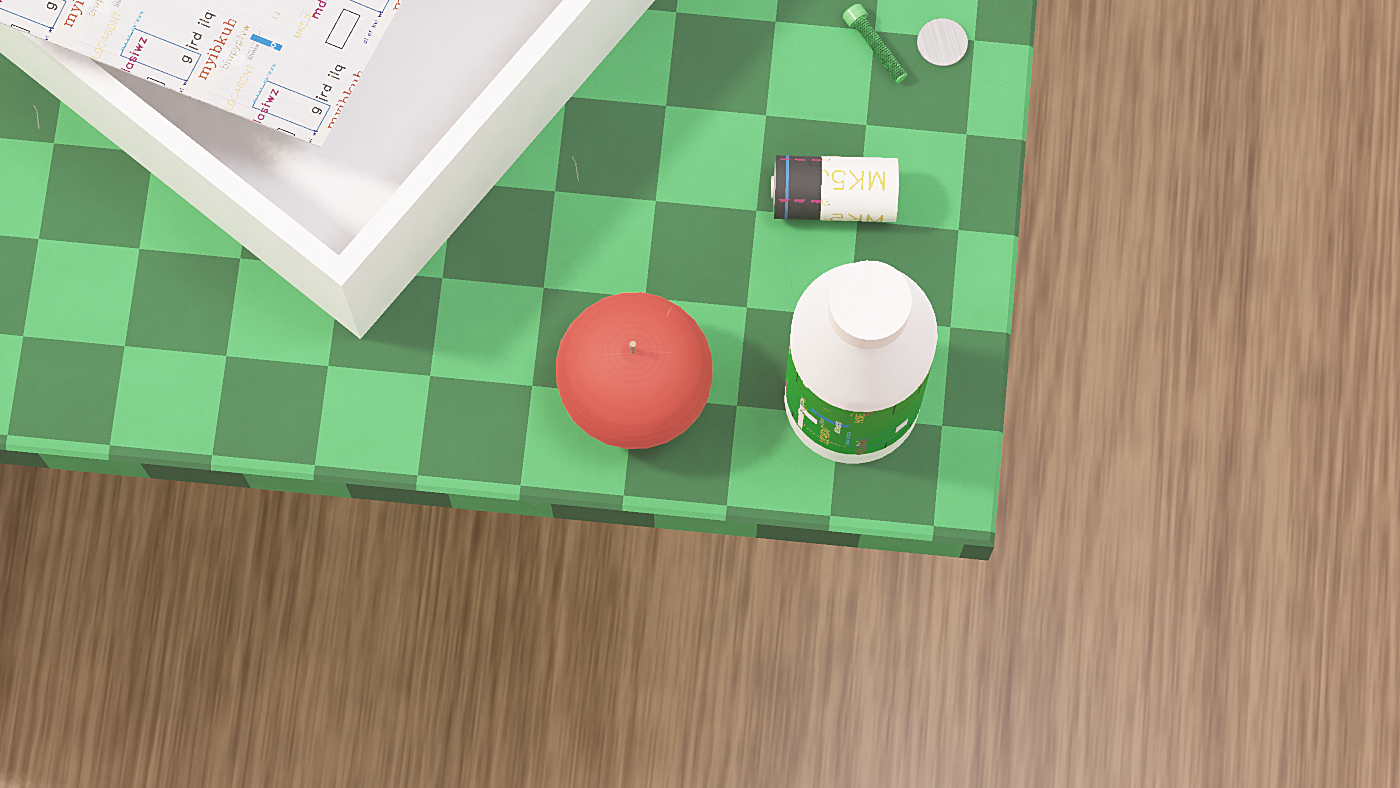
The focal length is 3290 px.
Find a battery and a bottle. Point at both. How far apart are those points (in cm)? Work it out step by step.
Battery: at (835, 188), depth ≈ 132.8 cm
Bottle: at (859, 361), depth ≈ 121.5 cm
Difference across the image ≈ 7.1 cm
Depth difference = 132.8 − 121.5 = 11.3 cm
Total distance = √(difference across the image² + depth difference²) = √(7.1² + 11.3²) = 13.3 cm
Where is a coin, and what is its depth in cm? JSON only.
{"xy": [942, 42], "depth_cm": 136.9}
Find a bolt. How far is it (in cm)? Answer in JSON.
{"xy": [873, 40], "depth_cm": 136.4}
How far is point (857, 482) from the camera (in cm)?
132.3
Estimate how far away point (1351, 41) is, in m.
2.20
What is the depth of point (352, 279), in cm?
127.2
